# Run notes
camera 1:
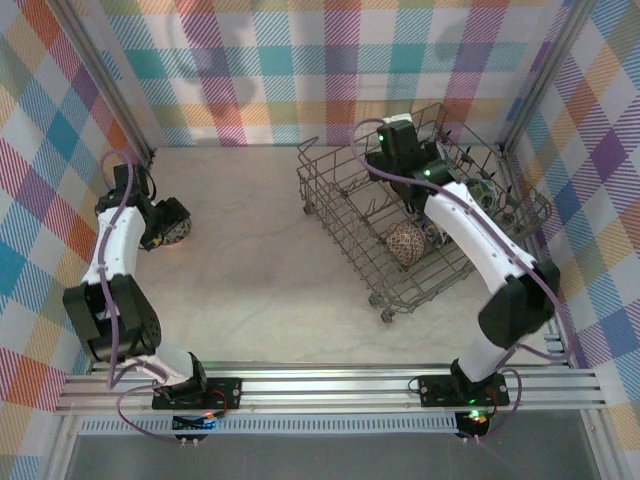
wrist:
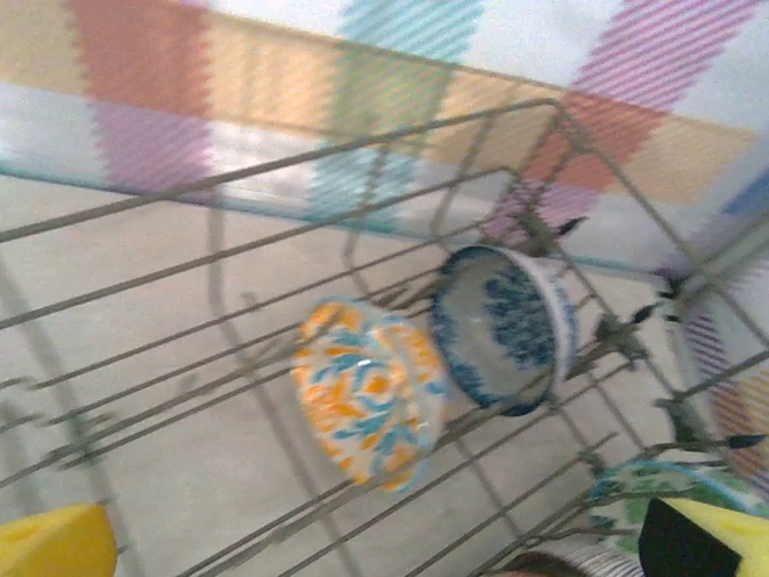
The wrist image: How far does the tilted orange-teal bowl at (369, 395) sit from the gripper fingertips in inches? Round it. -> 10 in
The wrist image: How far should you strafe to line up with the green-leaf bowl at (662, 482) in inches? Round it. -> Right 7 in
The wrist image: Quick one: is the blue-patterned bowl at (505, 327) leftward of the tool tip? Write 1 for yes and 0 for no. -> 0
